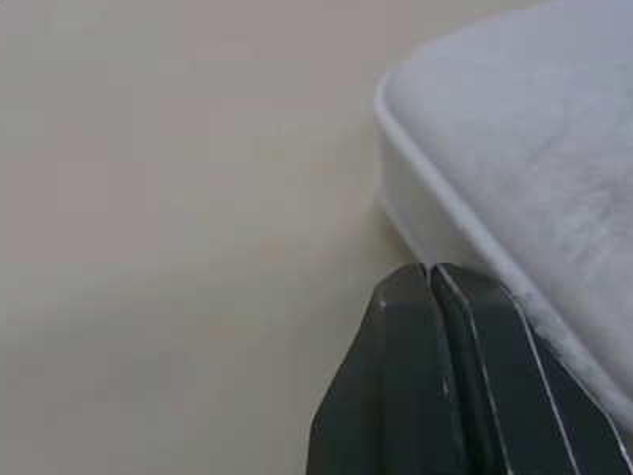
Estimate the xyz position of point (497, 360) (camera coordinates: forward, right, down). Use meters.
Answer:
(0.063, 0.019, 0.013)

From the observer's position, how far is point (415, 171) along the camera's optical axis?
0.326 ft

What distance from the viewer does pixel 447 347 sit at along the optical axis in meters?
0.07

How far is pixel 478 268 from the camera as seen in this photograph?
0.09 meters

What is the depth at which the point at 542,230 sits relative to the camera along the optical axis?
0.08 meters

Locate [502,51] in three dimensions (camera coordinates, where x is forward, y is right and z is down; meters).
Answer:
(0.107, 0.033, -0.033)

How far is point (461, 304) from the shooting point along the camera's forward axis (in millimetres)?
72

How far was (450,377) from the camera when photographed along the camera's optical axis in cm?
6.3

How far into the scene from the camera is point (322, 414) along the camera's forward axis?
0.07 m

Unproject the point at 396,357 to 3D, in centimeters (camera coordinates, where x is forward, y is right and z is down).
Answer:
(6.5, 0.8, 1.3)

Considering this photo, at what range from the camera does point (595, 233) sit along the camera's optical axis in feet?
0.26

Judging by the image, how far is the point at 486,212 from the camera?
0.09 metres
